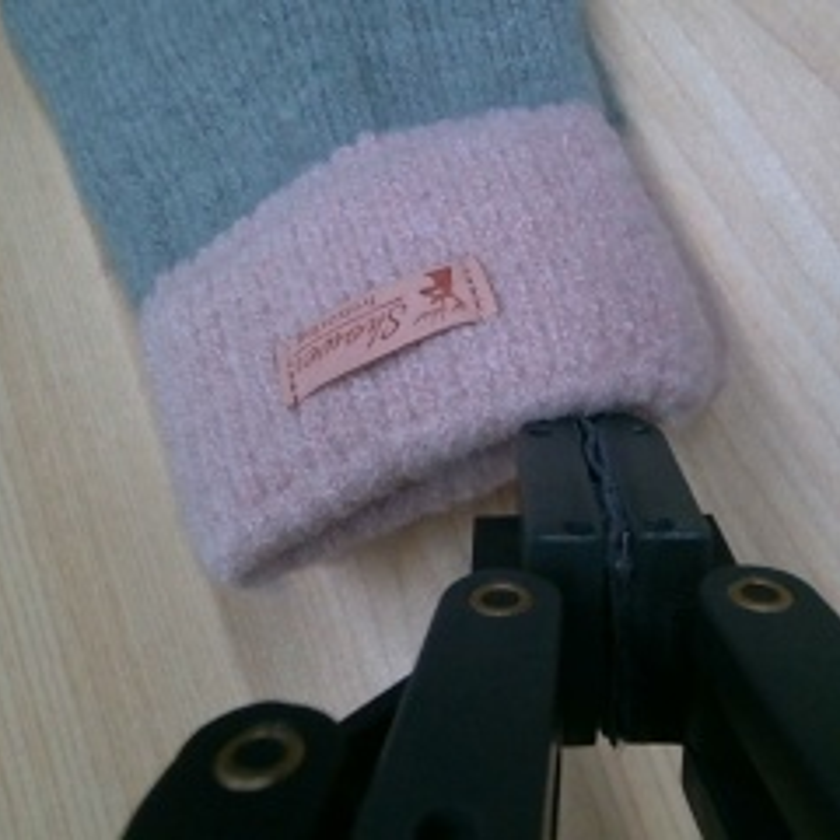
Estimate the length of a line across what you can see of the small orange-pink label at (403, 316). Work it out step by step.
True span ≈ 3.5 cm
Edges: (280, 373), (484, 280)
Apparent span = √((484 - 280)² + (373 - 280)²) = 224 px
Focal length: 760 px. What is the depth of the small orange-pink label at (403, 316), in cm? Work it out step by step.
Depth = focal length · true span / apparent span = 760 · 3.5 / 224 = 11.9 cm
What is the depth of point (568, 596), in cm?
7.6
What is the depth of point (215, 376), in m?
0.123
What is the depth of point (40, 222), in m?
0.163
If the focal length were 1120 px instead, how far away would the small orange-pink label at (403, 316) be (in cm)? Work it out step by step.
Depth = focal length · true span / apparent span = 1120 · 3.5 / 224 = 17.5 cm
